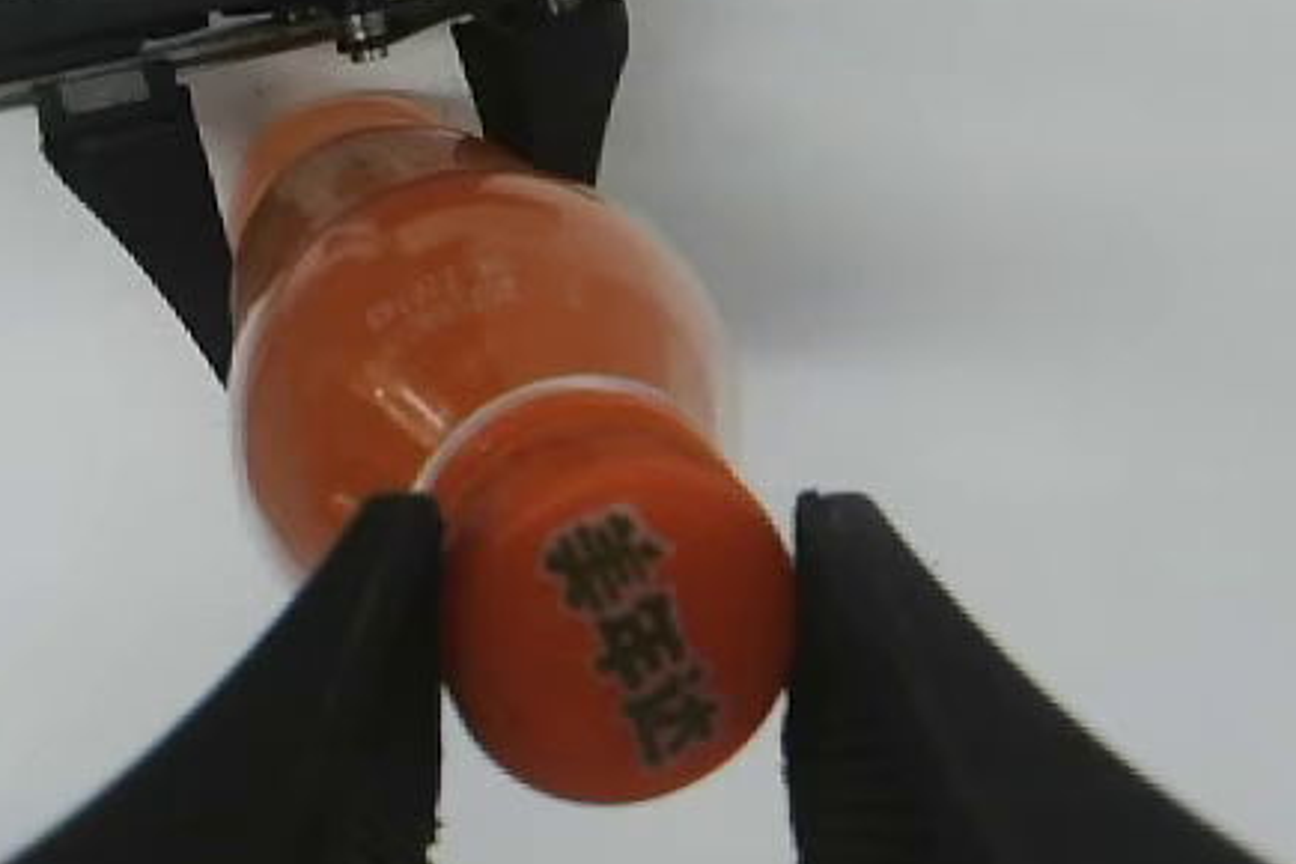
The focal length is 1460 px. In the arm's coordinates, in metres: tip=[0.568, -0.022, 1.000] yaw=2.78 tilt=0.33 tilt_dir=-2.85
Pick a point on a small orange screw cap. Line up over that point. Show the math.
Small orange screw cap: pixel (624, 639)
Where the gripper would land: (622, 613)
Gap right in the picture ≈ -0.005 m
Gap up in the picture ≈ 0.005 m
Picture right, in the arm's axes = (cos(yaw), sin(yaw)) = (cos(2.78), sin(2.78)) = (-0.935, 0.354)
Picture up, in the arm's axes = (-sin(yaw), cos(yaw)) = (-0.354, -0.935)
Move = gap right * picture right + gap up * picture up = -0.005 * (-0.935, 0.354) + 0.005 * (-0.354, -0.935) = (0.003, -0.006) m
Target = tip + move = (0.568, -0.022) + (0.003, -0.006) = (0.571, -0.028) m
Length of the move = sqrt(0.003^2 + (-0.006)^2) = 0.007 m
Already lined up (within 0.02 m)? 0.007 < 0.02, so yes
